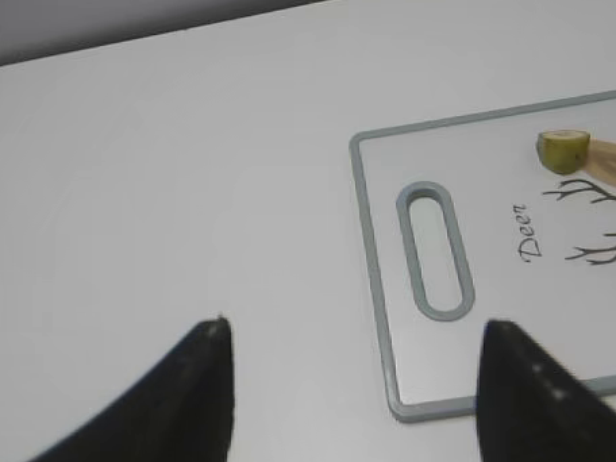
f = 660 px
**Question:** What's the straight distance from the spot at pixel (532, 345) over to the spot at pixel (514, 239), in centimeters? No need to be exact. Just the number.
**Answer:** 37

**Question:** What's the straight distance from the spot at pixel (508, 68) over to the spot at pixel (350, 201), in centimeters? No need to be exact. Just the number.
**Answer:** 18

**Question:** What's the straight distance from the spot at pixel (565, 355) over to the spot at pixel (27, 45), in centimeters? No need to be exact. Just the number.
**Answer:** 56

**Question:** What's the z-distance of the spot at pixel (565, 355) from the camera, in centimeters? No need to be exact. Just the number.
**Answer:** 41

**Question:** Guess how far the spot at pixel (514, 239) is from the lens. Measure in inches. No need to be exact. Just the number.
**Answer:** 18

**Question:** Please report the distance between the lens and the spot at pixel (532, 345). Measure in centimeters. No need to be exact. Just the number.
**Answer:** 11

